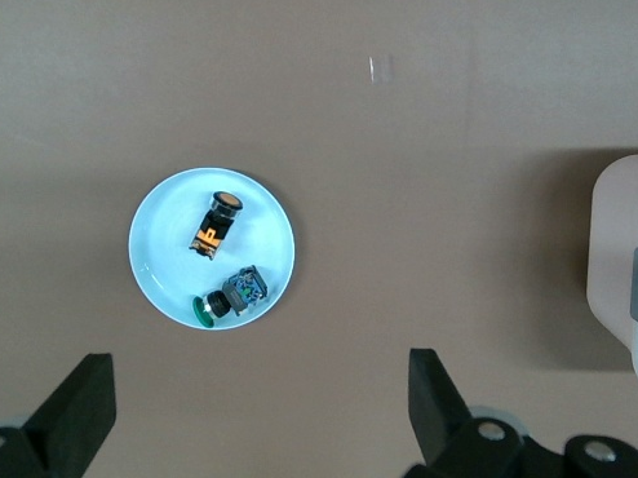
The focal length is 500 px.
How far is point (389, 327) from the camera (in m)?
0.574
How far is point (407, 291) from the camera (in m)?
0.568
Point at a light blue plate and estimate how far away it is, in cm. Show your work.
Pixel: (172, 274)
Opposite edges: (129, 249), (293, 249)
Apparent size = 293 - 129 = 164 px
Real size ≈ 18.5 cm
Depth = focal length · real size / apparent size = 500 · 18.5 / 164 = 56.4 cm
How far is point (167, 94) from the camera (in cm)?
55.2
